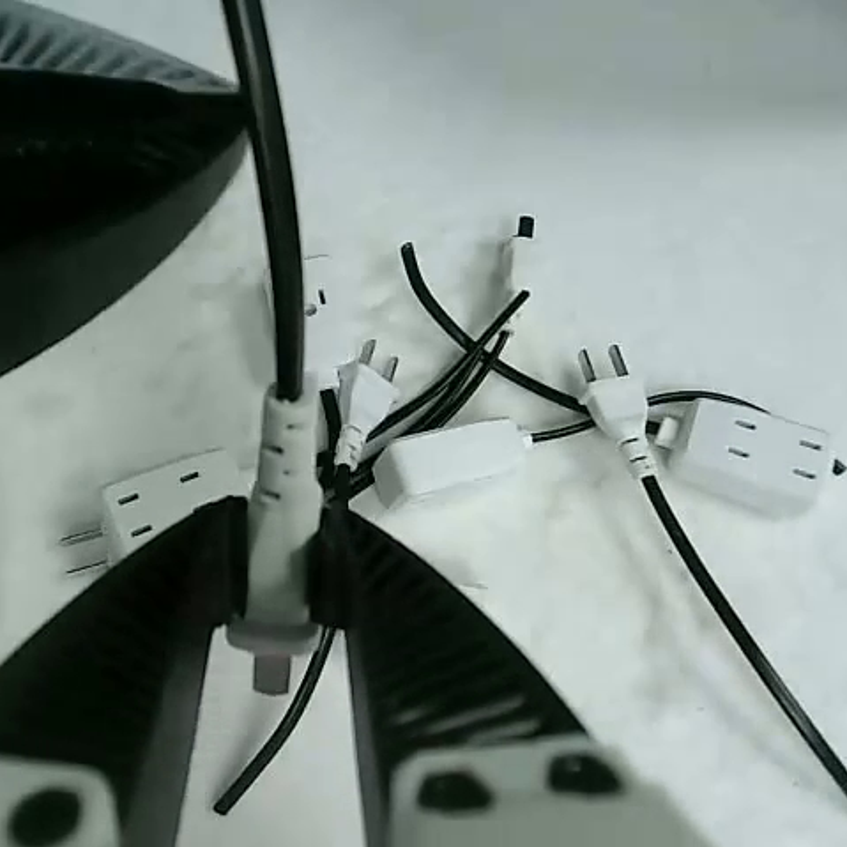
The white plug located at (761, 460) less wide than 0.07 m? Yes.
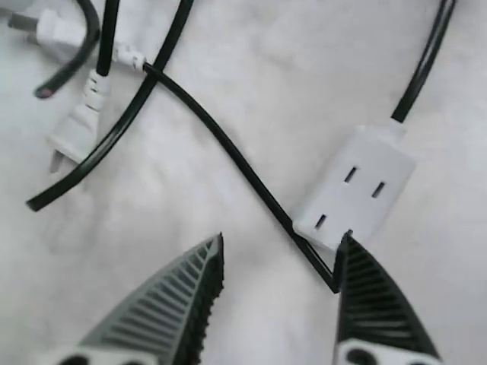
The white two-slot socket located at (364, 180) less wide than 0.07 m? Yes.
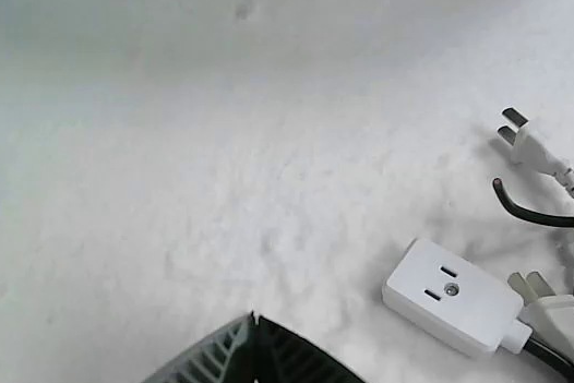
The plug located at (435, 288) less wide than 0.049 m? Yes.
